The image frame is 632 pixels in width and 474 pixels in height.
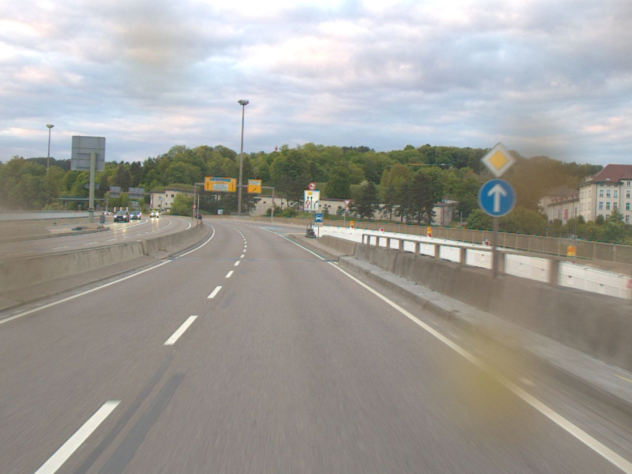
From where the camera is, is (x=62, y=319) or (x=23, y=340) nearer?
(x=23, y=340)

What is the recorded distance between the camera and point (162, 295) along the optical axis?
15.7 m

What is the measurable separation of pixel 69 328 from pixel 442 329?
18.4 feet

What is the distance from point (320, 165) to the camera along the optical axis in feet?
192

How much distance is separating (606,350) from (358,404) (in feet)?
10.0

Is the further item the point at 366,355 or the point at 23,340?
the point at 23,340

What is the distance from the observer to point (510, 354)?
8822 millimetres

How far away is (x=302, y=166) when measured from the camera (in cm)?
5858

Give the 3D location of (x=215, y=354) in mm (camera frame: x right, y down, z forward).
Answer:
(-1208, 1338, 8626)

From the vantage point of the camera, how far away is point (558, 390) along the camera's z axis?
274 inches

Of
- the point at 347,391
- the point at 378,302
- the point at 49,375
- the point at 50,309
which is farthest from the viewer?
the point at 378,302

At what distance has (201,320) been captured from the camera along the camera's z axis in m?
11.7

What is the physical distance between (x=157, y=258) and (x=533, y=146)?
20653 mm

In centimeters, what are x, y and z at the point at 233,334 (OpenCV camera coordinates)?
(-116, 130, 1015)

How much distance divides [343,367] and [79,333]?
4.25 metres

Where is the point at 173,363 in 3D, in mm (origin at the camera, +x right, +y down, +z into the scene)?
(-1580, 1344, 8023)

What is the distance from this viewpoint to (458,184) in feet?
39.2

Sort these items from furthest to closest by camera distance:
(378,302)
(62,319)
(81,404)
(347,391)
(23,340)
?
(378,302), (62,319), (23,340), (347,391), (81,404)

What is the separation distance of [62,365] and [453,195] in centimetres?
684

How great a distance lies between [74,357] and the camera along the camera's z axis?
8.31m

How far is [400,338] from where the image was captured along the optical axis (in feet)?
33.3

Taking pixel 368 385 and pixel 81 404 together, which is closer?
pixel 81 404

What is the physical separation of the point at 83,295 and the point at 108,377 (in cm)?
870
